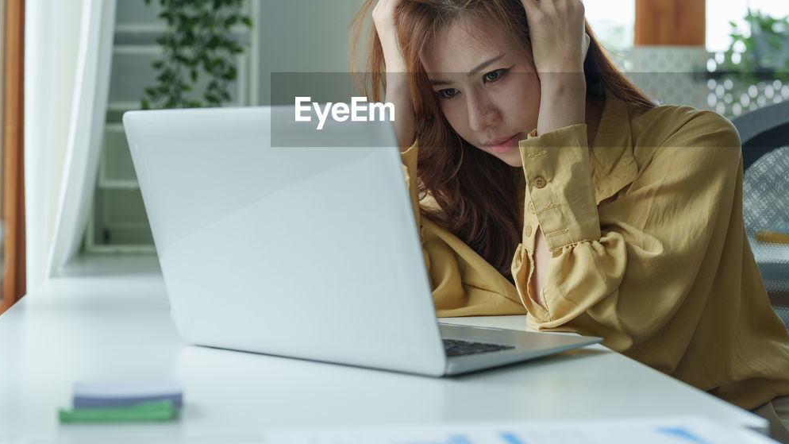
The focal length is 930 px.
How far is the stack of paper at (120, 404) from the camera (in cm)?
61.7
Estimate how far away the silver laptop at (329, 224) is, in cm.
73.2
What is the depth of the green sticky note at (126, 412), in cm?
60.9
